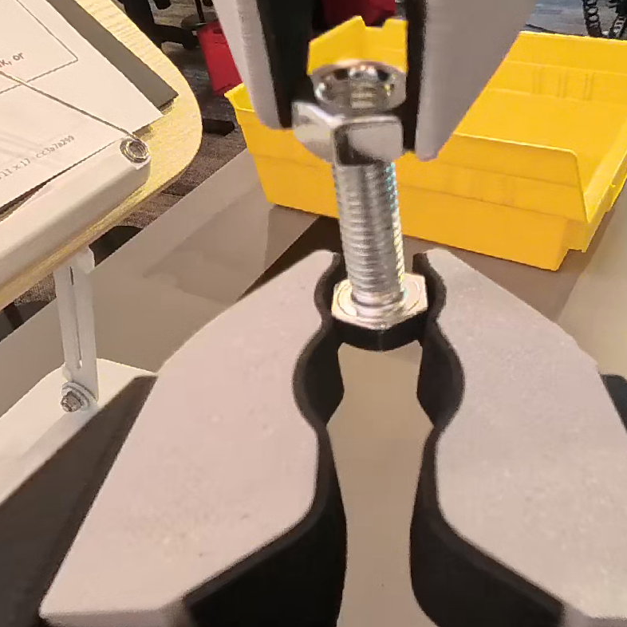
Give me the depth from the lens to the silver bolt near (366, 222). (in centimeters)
roughly 9.9 centimeters
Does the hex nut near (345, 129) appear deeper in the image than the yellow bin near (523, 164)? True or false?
false
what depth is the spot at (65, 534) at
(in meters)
roughly 0.074 meters
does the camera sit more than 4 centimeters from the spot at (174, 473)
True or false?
true
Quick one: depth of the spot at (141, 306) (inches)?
roughly 19.6 inches
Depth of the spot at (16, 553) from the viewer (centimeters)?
roughly 7.2 centimeters
